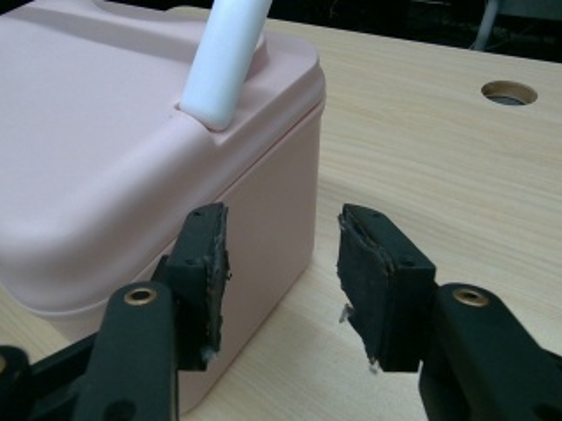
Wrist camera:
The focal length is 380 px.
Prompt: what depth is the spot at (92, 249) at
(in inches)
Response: approx. 4.3 inches

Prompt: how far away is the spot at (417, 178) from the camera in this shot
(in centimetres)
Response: approx. 32.3 centimetres

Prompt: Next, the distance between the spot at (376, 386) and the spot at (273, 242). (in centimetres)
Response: approx. 9.6 centimetres

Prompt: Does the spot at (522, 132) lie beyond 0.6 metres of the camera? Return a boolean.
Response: false

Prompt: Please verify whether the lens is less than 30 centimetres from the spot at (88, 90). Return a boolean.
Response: true

